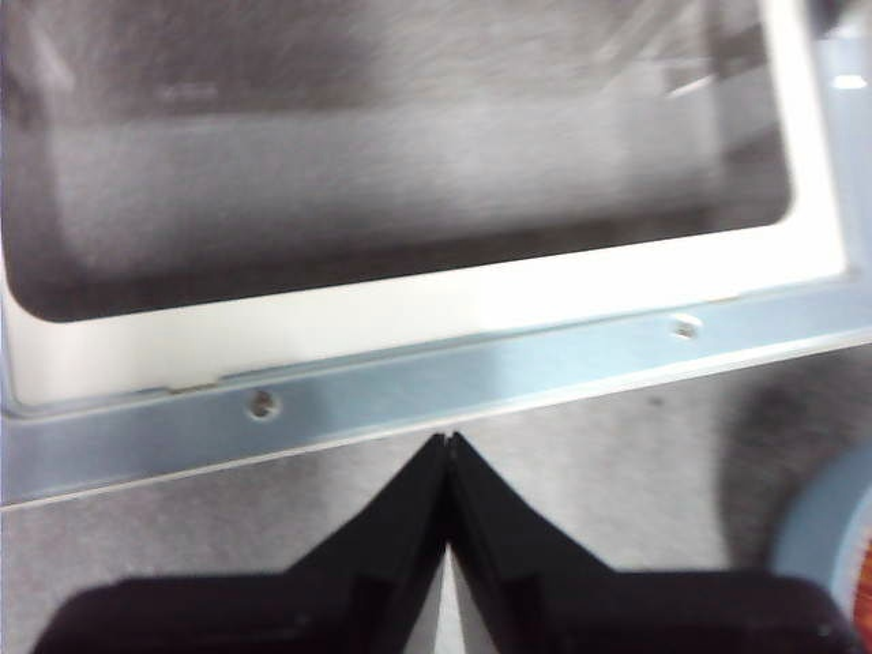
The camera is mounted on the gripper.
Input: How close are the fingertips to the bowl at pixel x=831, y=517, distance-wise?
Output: 14.3cm.
